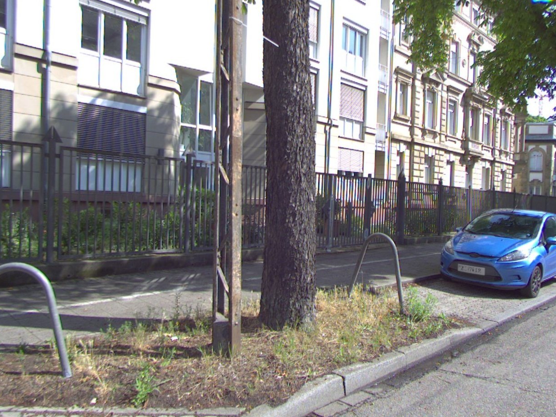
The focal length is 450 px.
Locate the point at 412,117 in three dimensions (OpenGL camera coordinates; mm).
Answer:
(7669, 5024, -25829)

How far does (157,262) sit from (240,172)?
4740mm

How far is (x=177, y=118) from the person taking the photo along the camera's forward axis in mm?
15377

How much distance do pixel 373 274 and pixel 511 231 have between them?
12.0ft

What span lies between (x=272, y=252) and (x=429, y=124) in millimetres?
25767

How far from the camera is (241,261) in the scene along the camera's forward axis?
395cm

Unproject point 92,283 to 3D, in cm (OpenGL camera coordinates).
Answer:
(-274, -107, -665)

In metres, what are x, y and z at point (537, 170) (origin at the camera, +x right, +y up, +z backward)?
(26.34, 3.75, -46.08)

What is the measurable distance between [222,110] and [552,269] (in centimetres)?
743

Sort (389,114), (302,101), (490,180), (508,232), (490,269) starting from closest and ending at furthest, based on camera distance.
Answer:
(302,101) < (490,269) < (508,232) < (389,114) < (490,180)

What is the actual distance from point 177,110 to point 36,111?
14.9ft

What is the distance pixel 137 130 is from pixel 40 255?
7498 millimetres

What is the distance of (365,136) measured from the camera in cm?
2268

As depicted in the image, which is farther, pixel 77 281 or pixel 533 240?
pixel 533 240

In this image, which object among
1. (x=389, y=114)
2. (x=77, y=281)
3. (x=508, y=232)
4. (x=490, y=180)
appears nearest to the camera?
(x=77, y=281)

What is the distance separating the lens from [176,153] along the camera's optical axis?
15.5 m

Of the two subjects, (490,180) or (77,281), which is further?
(490,180)

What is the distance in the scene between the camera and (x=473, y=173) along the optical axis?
3219cm

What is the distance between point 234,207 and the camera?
383cm

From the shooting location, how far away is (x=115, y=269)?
748 cm

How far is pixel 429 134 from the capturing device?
1069 inches

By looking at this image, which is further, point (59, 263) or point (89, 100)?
point (89, 100)

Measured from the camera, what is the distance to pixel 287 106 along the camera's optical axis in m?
4.46
